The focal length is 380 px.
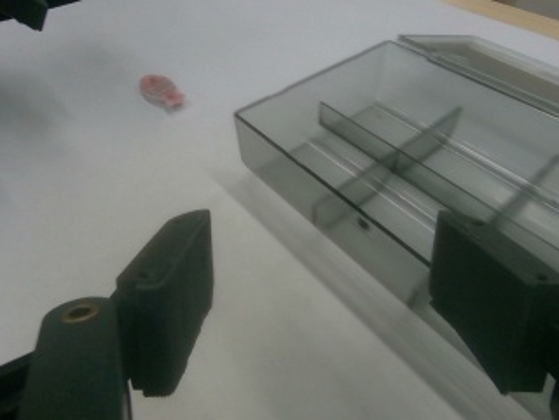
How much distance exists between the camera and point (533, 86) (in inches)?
10.90

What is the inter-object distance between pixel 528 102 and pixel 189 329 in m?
0.205

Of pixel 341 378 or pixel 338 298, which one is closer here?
pixel 341 378

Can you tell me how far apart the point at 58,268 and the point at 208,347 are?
9.1cm

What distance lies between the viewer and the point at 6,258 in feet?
0.651

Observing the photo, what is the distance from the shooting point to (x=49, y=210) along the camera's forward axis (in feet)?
0.717

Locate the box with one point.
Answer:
(460,175)

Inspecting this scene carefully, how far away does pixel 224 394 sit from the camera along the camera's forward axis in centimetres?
15.0

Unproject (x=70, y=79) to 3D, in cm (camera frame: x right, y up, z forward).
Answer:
(-17.1, 10.7, 31.2)

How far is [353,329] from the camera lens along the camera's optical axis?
164 mm

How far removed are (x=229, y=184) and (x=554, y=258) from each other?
6.79 inches

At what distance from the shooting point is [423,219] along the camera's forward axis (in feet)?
0.652

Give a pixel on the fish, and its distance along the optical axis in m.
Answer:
(161,90), 0.290 m

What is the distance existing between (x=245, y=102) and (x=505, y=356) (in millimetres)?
244

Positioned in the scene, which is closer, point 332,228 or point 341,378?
point 341,378

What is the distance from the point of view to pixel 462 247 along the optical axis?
84 mm

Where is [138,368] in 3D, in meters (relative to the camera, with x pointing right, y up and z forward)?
(-0.025, -0.028, 0.067)

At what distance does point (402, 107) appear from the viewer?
0.848ft

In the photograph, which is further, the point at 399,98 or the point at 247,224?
the point at 399,98
